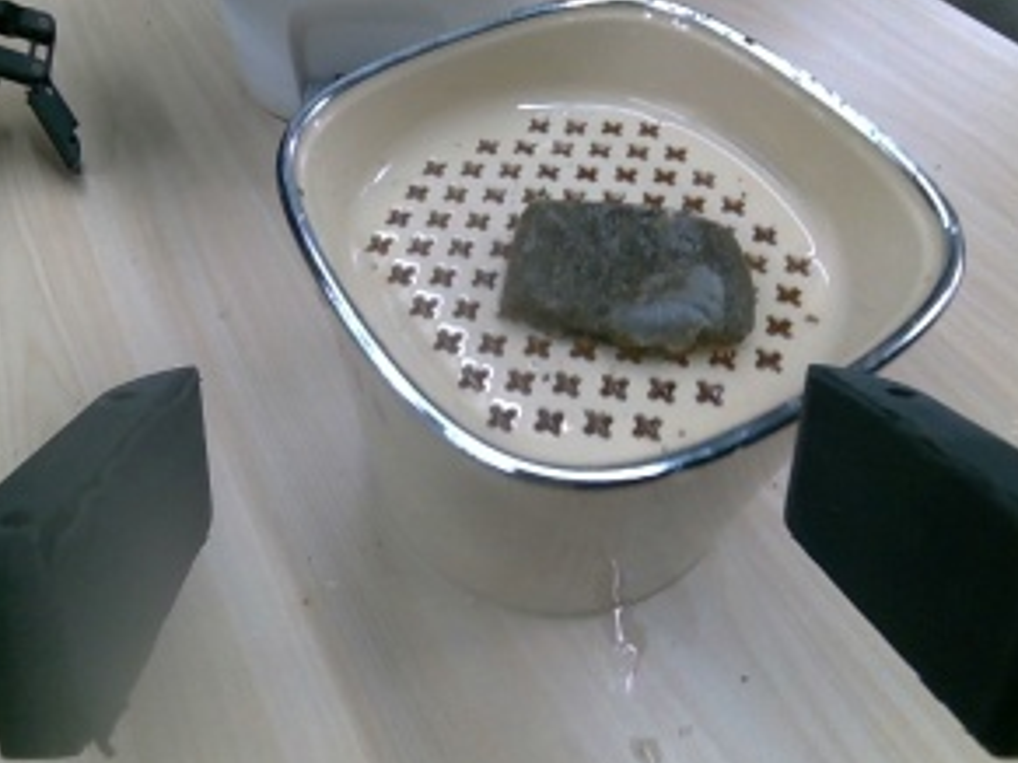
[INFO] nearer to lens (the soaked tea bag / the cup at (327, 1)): The soaked tea bag
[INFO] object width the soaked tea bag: 60 mm
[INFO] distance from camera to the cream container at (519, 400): 179 mm
